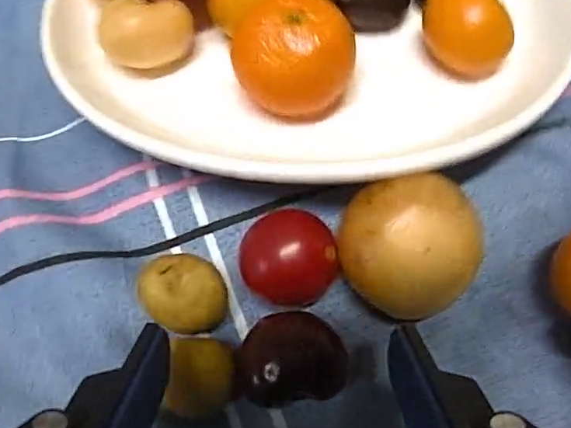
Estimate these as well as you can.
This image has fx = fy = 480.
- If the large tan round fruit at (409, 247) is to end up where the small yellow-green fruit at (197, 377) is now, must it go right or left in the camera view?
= left
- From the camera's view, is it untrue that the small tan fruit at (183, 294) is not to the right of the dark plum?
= no
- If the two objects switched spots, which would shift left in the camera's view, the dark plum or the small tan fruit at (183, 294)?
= the dark plum
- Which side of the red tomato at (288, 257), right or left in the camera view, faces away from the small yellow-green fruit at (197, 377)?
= right
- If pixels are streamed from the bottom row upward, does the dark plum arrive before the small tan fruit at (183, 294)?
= yes
